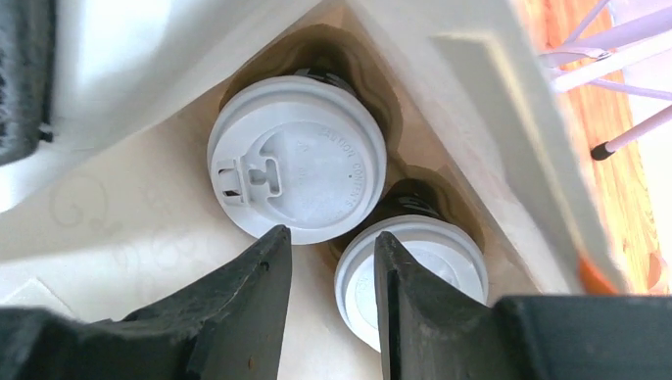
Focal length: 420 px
Guess how far the spot at pixel column 230, row 319 is from the lens. [cm] Answer: Roughly 7.7 cm.
How far is the spot at pixel column 247, row 165 from where the picture was taken? [cm] Answer: Roughly 20.4 cm.
Give me the direct distance from the spot at pixel column 230, row 319 to the spot at pixel column 5, row 0. [cm] Answer: Roughly 5.7 cm.
When you look at this photo, can you tell me which of the two, the spot at pixel column 418, row 305 or the spot at pixel column 5, row 0, is positioned farther away from the camera that took it? Answer: The spot at pixel column 418, row 305.
The spot at pixel column 418, row 305 and the spot at pixel column 93, row 108: distance? [cm] Answer: Roughly 6.6 cm.
